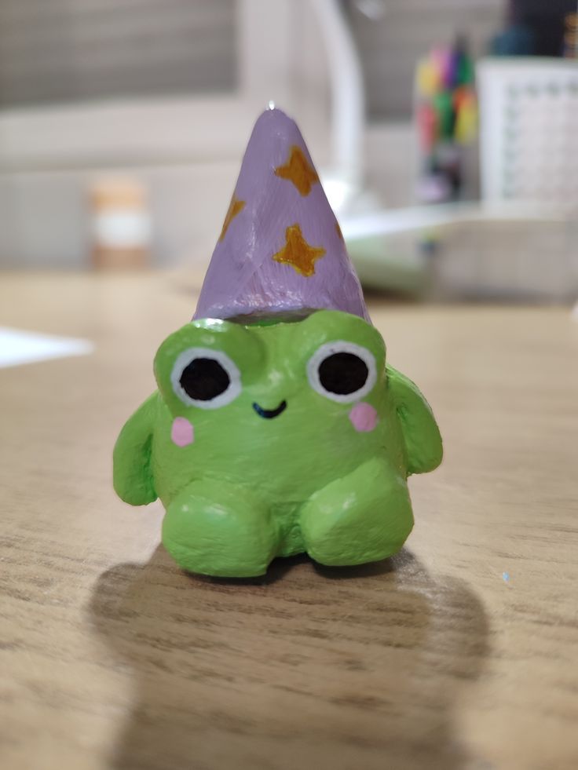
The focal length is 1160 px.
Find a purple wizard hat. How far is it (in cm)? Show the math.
Position in the image: (279, 236)
Endpoints: (276, 109), (280, 312)
Apparent size = sqrt((280 - 276)^2 + (312 - 109)^2) = 203 px
Physical size: about 2.9 cm
Distance from the camera = focal length * physical size / apparent size = 1160 * 2.9 / 203 = 16.6 cm
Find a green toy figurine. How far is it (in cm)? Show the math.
Position in the image: (277, 392)
Endpoints: (261, 574), (280, 112)
Apparent size = sqrt((280 - 261)^2 + (574 - 112)^2) = 462 px
Physical size: about 6.1 cm
Distance from the camera = focal length * physical size / apparent size = 1160 * 6.1 / 462 = 15.3 cm
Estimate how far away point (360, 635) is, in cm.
14.2
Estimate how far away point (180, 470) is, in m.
0.156
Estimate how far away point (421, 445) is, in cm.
16.4
